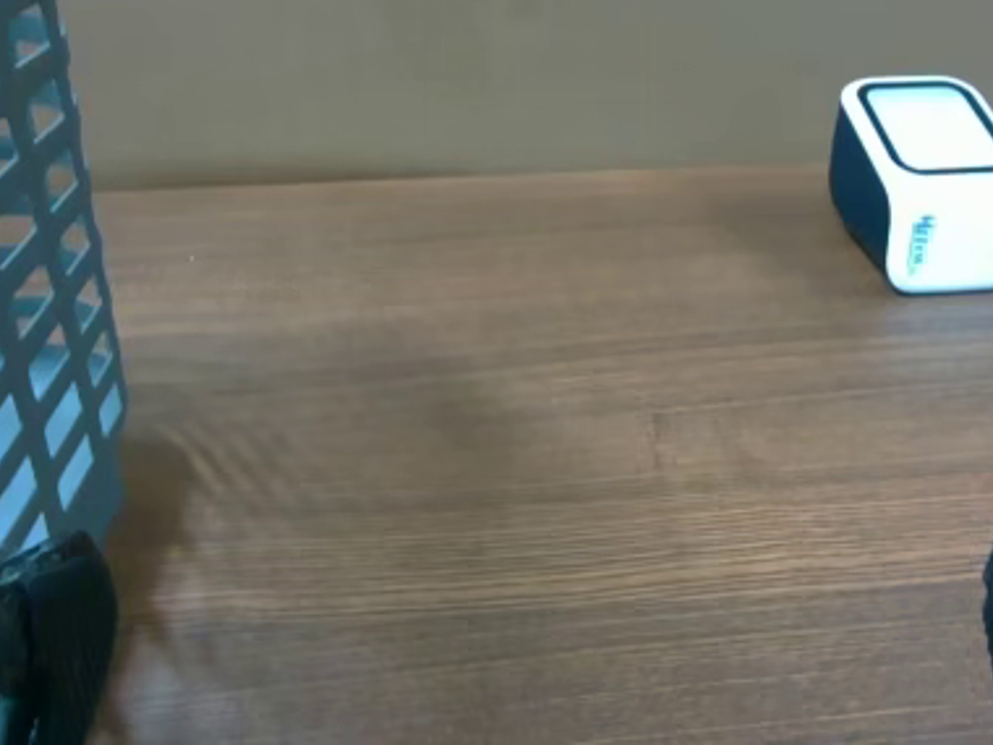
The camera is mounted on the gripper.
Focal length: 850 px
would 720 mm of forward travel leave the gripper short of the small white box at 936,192 nope
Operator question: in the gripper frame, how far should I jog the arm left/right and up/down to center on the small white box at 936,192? right by 20.2 cm, down by 8.6 cm
